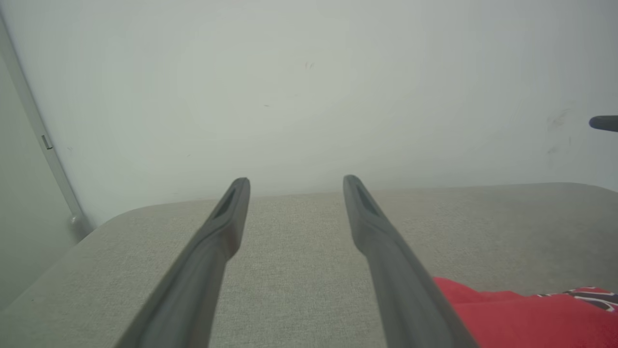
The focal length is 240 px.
Prompt: The point at (76, 74) vs the garment at (526, 313): is the first one nearer the camera?
Response: no

Prompt: Is the point at (545, 253) more in the foreground than the point at (440, 190)?
Response: yes

Prompt: dist the garment at (526, 313) to the point at (440, 190)? Reply in plain English.
Response: Measured in 3D, the distance from the garment at (526, 313) to the point at (440, 190) is 32.0 cm.

Prompt: Which has the larger depth value, the point at (86, 164) or the point at (314, 17)? Reply in plain English.
Response: Between the point at (86, 164) and the point at (314, 17), the object deeper in the scene is the point at (86, 164).

Prompt: In the actual world, the point at (545, 253) is how far from the point at (86, 164)? Reply in plain English.
Response: Taking depth into account, the point at (545, 253) and the point at (86, 164) are 97.3 cm apart.

